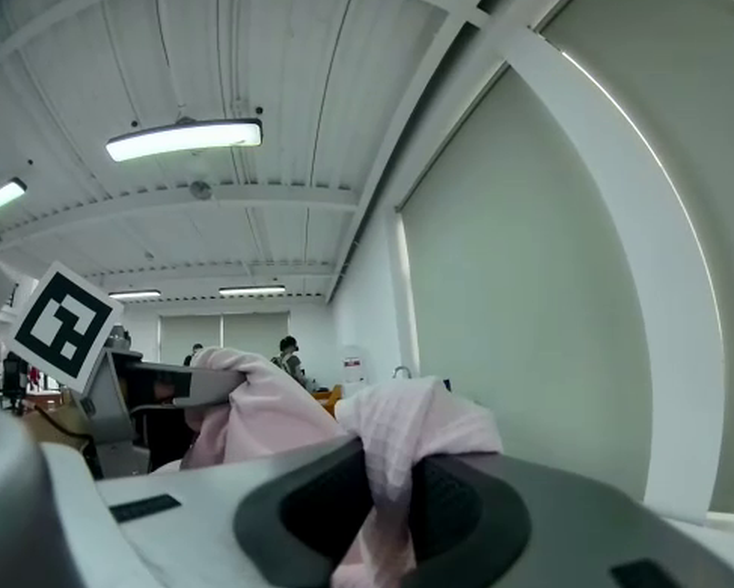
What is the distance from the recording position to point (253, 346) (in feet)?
15.494

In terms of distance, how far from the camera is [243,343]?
4676mm

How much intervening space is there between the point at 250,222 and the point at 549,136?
3014 mm

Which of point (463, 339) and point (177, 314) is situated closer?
point (463, 339)

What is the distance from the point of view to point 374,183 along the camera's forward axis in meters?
2.083

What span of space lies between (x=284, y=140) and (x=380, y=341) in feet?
6.717

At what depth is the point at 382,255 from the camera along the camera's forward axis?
2266 mm

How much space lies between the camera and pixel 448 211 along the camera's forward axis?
1486mm

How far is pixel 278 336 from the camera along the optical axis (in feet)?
16.111

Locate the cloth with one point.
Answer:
[394, 448]

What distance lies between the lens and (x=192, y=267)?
3.539 m

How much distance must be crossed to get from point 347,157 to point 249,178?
987 millimetres

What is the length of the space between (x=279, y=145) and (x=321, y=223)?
127.6cm

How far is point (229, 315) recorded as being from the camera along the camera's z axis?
4749 mm

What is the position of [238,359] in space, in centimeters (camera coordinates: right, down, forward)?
(-12.2, 5.9, 19.7)

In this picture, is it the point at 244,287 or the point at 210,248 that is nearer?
the point at 210,248

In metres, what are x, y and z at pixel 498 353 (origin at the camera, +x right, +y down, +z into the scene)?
(0.675, 0.297, 1.035)

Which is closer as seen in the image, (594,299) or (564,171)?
(594,299)
